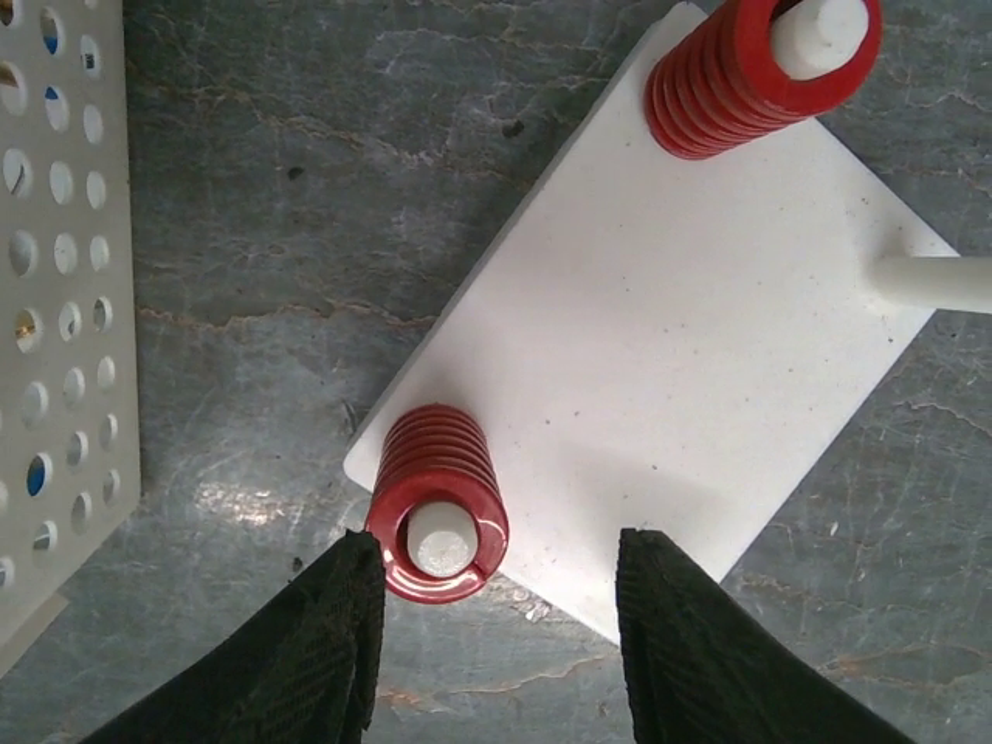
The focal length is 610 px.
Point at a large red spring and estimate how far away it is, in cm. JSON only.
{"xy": [436, 464], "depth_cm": 12.9}
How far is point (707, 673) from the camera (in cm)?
6.3
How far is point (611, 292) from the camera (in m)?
0.173
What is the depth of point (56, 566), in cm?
13.0
